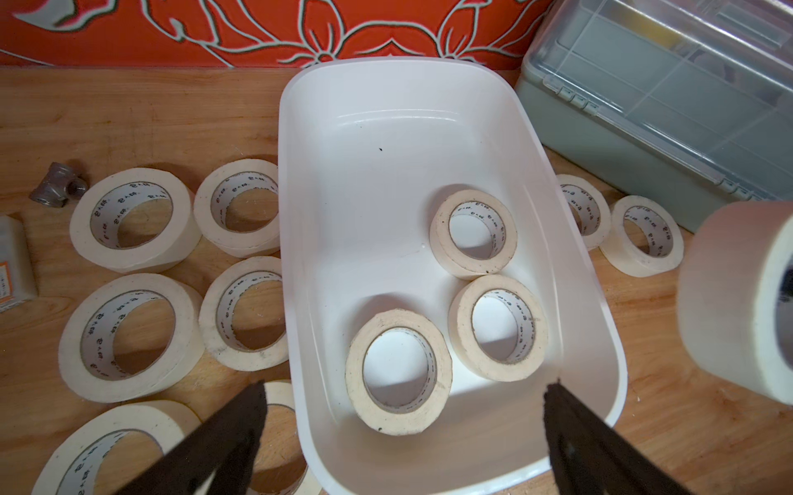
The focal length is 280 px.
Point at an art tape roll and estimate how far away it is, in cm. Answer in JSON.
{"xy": [136, 186], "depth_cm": 33.3}
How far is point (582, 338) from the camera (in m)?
0.33
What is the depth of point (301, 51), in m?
0.47
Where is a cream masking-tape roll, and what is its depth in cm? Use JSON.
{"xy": [240, 176], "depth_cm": 35.6}
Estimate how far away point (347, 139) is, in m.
0.43
